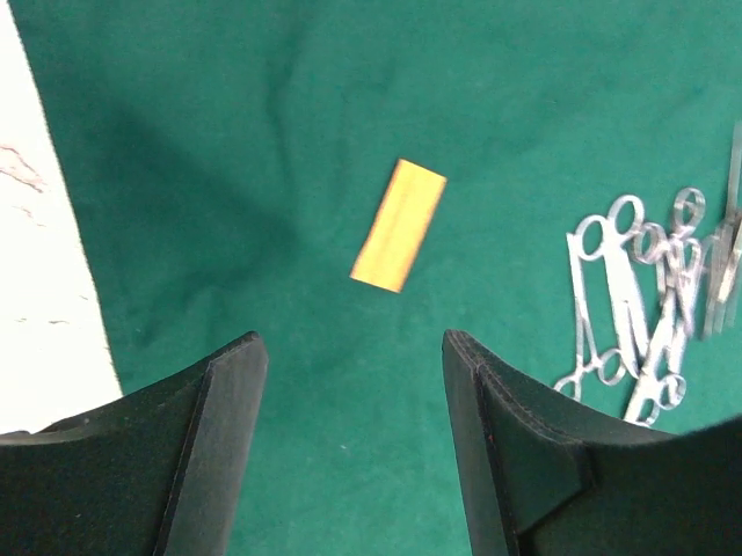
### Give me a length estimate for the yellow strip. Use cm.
5.9 centimeters.

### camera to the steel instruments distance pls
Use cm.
30.5 centimeters.

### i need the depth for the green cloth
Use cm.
16.9 centimeters.

